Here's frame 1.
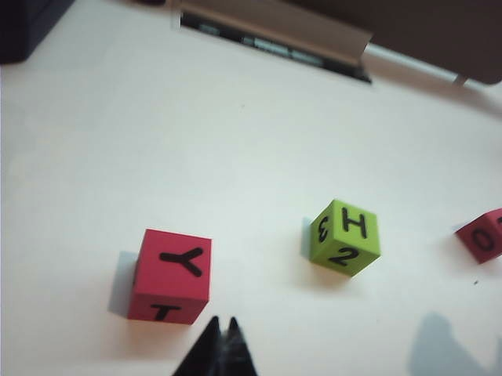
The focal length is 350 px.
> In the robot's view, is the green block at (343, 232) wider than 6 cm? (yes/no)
Yes.
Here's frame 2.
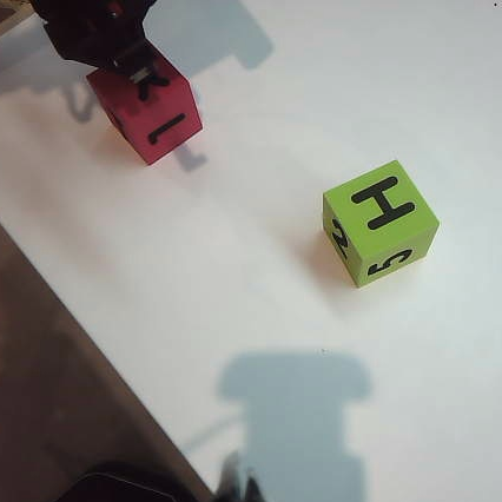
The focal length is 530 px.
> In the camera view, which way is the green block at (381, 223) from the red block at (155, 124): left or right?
Right.
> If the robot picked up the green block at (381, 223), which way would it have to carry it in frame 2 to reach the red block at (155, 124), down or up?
Up.
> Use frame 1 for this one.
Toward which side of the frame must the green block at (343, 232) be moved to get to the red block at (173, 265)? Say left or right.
Left.
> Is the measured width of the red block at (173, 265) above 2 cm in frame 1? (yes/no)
Yes.
